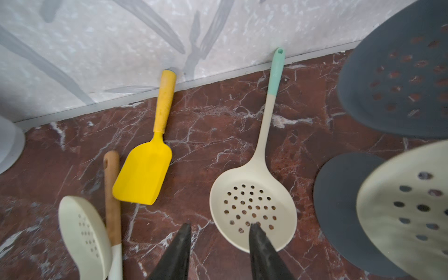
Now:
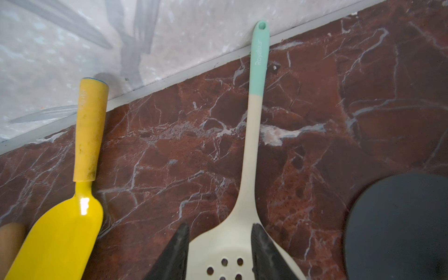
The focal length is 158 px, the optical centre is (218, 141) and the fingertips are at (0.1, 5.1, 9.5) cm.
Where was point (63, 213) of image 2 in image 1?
[145, 149]
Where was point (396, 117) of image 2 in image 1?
[357, 120]
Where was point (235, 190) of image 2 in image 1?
[252, 150]
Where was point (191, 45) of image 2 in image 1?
[231, 57]
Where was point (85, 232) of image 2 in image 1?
[160, 162]
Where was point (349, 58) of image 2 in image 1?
[334, 80]
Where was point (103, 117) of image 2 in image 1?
[172, 96]
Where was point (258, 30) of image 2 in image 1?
[277, 53]
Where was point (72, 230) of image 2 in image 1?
[152, 160]
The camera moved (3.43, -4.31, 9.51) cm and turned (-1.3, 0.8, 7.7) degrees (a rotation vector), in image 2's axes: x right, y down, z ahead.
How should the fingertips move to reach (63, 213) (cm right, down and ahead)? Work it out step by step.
Match in image 1: (145, 149)
Lens distortion: small
Corrected for the turn = (145, 149) rotated by (1.3, -0.8, -7.7) degrees = (144, 155)
Shift in x = 144 - 63 = 81 px
Pixels from centre = 144 - 218 = -74 px
Depth = (focal length · move right - pixels from centre · move ahead) / shift = (158 · 3.43 - (-74) · 9.51) / 81 = (541.94 - (-703.74)) / 81 = 1245.68 / 81 = 15.4 cm
Right of the camera ≈ -15.2 cm
Down from the camera ≈ 6.6 cm
From the fingertips = (right, down, depth) - fingertips = (-15.2, 6.6, 15.4) - (0.1, 5.1, 9.5) = (-15.3, 1.5, 5.9) cm
If I closed now, would that point be between the fingertips? no
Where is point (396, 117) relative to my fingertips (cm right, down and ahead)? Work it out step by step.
Match in image 1: (357, 120)
Lens distortion: small
Corrected for the turn = (357, 120) rotated by (1.3, -0.8, -7.7) degrees = (350, 98)
Shift in x = 350 - 396 = -46 px
Pixels from centre = 350 - 218 = 132 px
Depth = (focal length · move right - pixels from centre · move ahead) / shift = (158 · 3.43 - 132 · 9.51) / (-46) = (541.94 - 1255.32) / (-46) = -713.38 / (-46) = 15.5 cm
Right of the camera ≈ 17.6 cm
Down from the camera ≈ -2.2 cm
From the fingertips = (right, down, depth) - fingertips = (17.6, -2.2, 15.5) - (0.1, 5.1, 9.5) = (17.5, -7.3, 6.0) cm
If I closed now, would that point be between the fingertips? no
